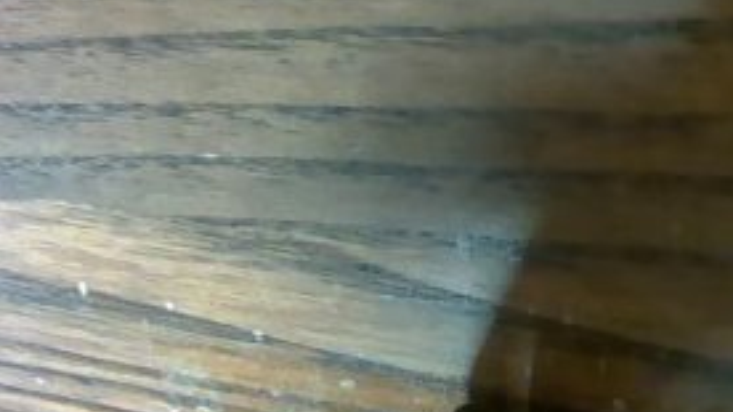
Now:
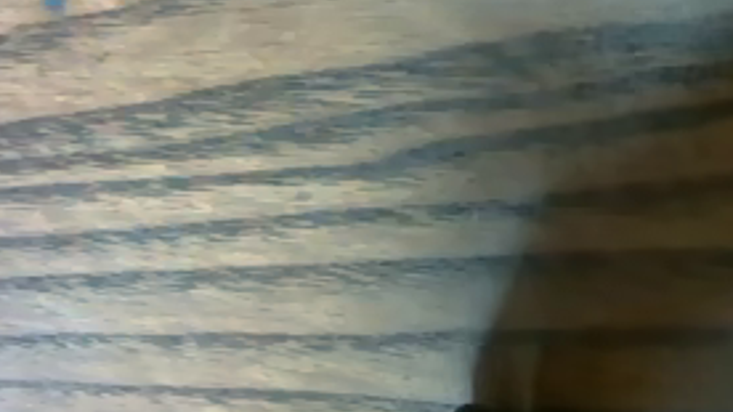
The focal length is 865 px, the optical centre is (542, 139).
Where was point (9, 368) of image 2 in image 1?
out of view
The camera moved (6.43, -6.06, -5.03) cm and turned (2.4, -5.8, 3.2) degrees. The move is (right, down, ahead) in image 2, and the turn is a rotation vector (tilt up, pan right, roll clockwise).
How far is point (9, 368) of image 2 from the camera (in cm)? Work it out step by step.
Same point in image 1: out of view, so can't triangulate
Estimated depth: about 12.5 cm
